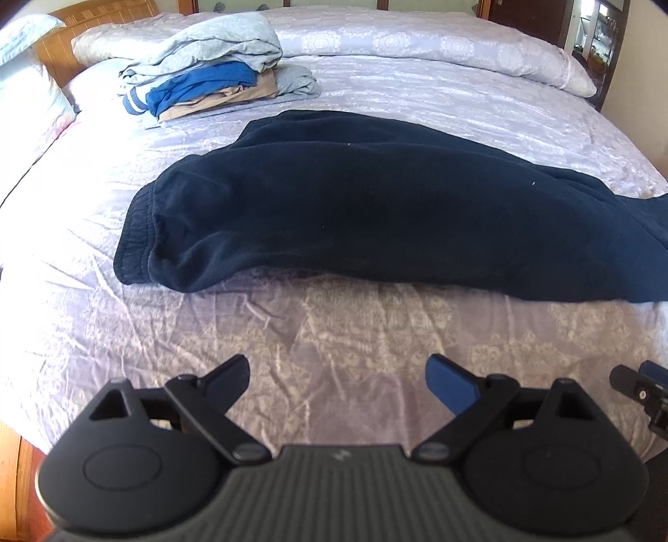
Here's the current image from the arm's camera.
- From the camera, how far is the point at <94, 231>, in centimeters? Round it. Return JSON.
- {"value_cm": 26}
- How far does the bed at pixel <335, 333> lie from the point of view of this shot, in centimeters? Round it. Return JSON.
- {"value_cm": 19}
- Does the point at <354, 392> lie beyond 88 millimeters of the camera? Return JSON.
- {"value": true}
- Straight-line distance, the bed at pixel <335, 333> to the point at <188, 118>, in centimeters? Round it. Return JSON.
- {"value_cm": 44}
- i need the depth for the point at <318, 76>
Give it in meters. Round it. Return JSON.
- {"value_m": 0.54}
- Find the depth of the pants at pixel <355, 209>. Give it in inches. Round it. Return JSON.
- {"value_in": 8}
